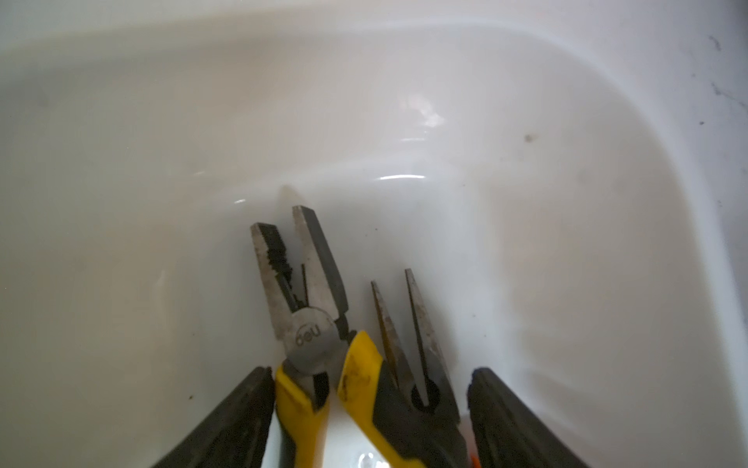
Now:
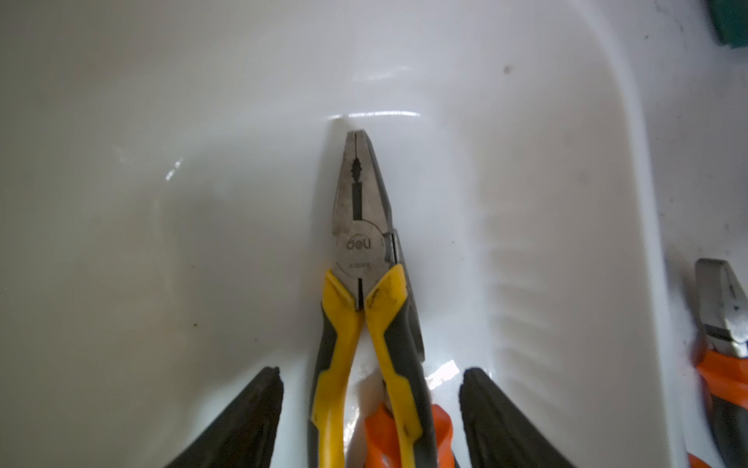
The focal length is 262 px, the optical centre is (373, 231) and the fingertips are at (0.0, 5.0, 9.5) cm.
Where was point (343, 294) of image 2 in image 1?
[296, 397]
